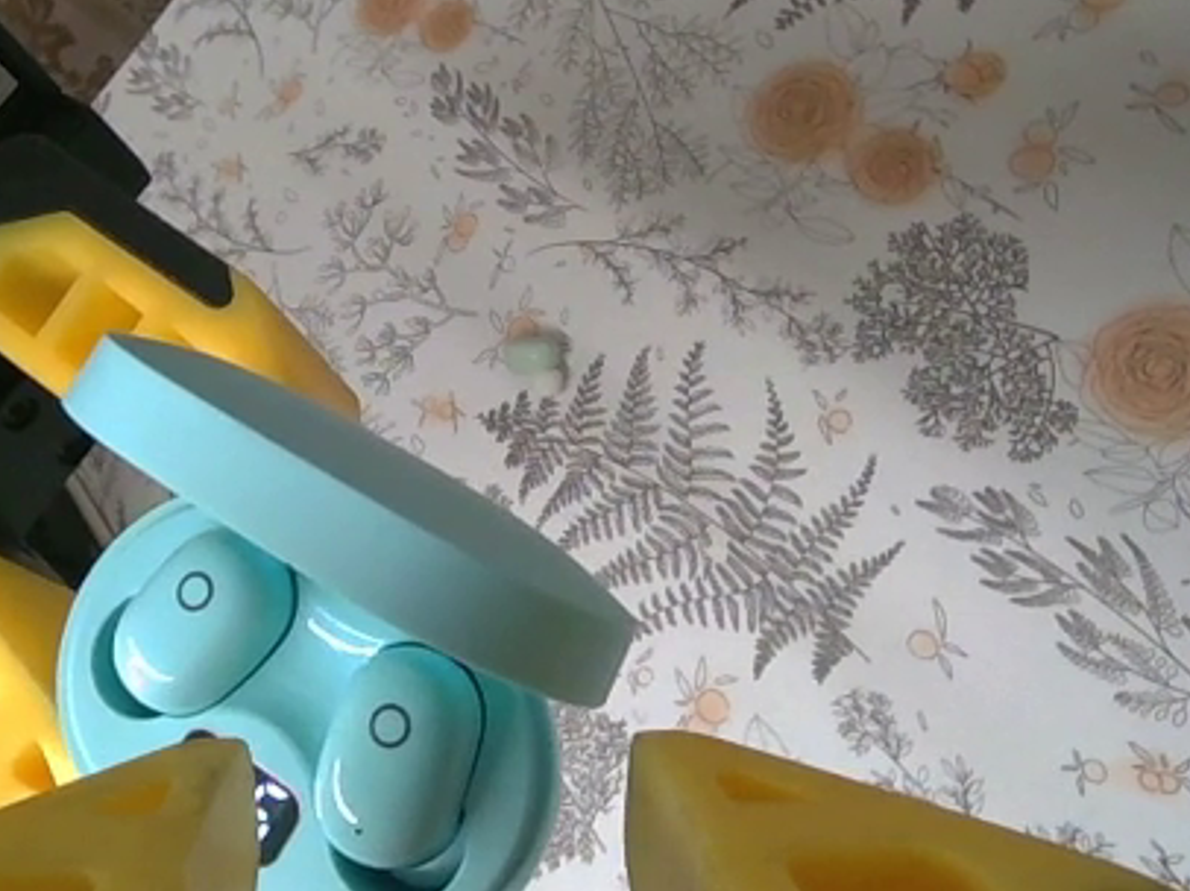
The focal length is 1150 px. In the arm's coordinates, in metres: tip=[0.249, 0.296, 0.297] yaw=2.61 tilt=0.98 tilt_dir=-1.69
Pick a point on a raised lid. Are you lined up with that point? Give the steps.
Raised lid: pixel (364, 531)
Where the gripper would land if it went straight down: (554, 797)
Offset right in the picture ≈ 0.001 m
Offset up in the picture ≈ 0.018 m
Picture right, in the arm's axes = (cos(yaw), sin(yaw)) = (cos(2.61), sin(2.61)) = (-0.862, 0.507)
Picture up, in the arm's axes = (-sin(yaw), cos(yaw)) = (-0.507, -0.862)
Move = offset right · picture right + offset up · picture up = 0.001 · (-0.862, 0.507) + 0.018 · (-0.507, -0.862) = (-0.010, -0.015) m
Target = tip + move = (0.249, 0.296) + (-0.010, -0.015) = (0.239, 0.281) m
Length of the move = √((-0.010)² + (-0.015)²) = 0.018 m
Lined up (within 0.02 m)? 0.018 < 0.02, so yes
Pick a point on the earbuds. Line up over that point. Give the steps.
Earbuds: pixel (189, 625)
Where the gripper would land if it went straight down: (554, 797)
Offset right in the picture ≈ -0.032 m
Offset up in the picture ≈ 0.017 m
Picture right, in the arm's axes = (cos(yaw), sin(yaw)) = (cos(2.61), sin(2.61)) = (-0.862, 0.507)
Picture up, in the arm's axes = (-sin(yaw), cos(yaw)) = (-0.507, -0.862)
Move = offset right · picture right + offset up · picture up = -0.032 · (-0.862, 0.507) + 0.017 · (-0.507, -0.862) = (0.019, -0.031) m
Target = tip + move = (0.249, 0.296) + (0.019, -0.031) = (0.268, 0.265) m
Length of the move = √(0.019² + (-0.031)²) = 0.036 m
Lined up already (within 0.02 m)? 0.036 ≥ 0.02, so no
